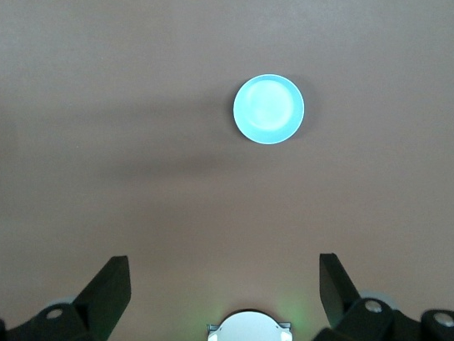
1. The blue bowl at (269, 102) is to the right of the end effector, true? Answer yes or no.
Yes
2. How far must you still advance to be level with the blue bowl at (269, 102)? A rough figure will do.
Along where the gripper points, the separation between its tips and the blue bowl at (269, 102) is 17 in.
